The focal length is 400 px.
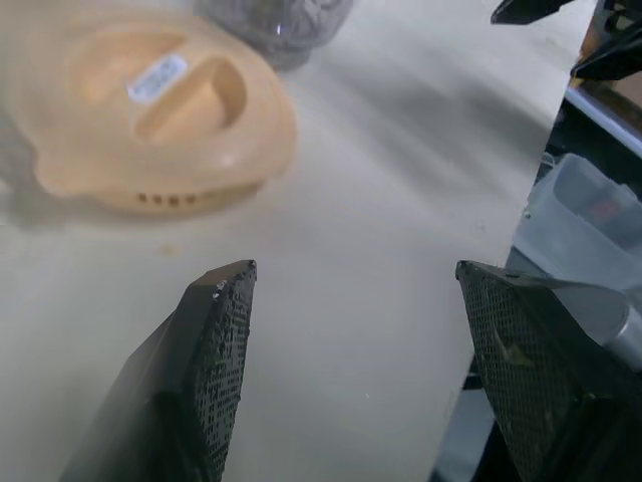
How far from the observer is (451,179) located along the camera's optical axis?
26.5cm

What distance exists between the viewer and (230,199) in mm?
200

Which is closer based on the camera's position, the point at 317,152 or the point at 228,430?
the point at 228,430

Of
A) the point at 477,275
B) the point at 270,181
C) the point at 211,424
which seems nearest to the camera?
the point at 211,424

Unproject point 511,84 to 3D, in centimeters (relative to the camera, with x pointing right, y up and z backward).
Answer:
(17.9, 14.5, -36.6)

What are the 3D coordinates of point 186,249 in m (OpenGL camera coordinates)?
(-0.059, -0.004, -0.177)

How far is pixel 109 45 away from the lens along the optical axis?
0.202 meters

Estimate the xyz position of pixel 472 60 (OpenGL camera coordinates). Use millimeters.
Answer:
(144, 168, -366)

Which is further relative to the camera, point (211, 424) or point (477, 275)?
point (477, 275)

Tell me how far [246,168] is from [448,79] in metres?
0.225

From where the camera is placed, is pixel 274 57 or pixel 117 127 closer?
pixel 117 127

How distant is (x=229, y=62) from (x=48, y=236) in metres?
0.127

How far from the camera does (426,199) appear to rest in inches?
9.71

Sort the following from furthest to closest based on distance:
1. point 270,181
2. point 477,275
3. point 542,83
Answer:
point 542,83 > point 270,181 > point 477,275

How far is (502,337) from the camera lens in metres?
0.080

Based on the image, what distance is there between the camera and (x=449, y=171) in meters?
0.269

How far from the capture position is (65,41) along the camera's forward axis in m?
0.195

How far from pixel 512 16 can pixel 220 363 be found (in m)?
0.273

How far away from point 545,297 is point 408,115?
235 millimetres

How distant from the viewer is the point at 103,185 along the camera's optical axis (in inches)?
6.34

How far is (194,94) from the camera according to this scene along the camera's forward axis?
0.667 ft
